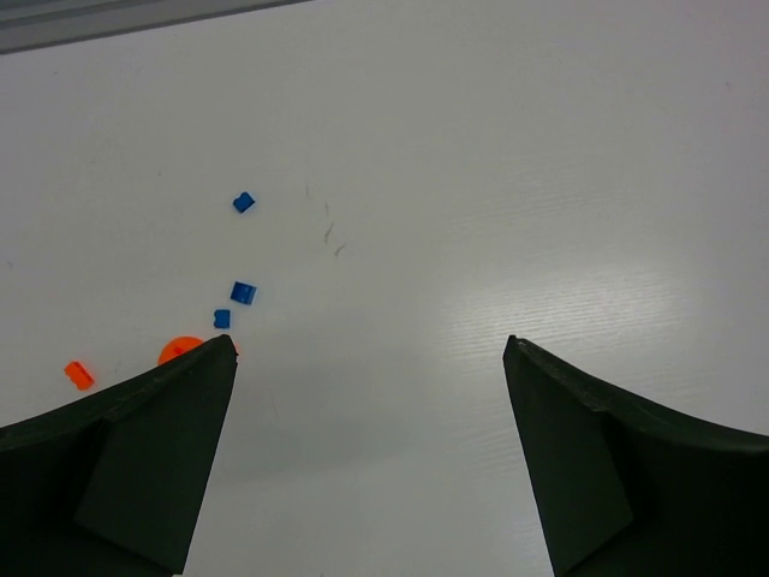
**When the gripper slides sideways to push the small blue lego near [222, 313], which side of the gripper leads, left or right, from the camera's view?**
left

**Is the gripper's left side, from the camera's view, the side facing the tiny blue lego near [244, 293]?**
yes

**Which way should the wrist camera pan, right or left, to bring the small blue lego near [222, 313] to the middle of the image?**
left

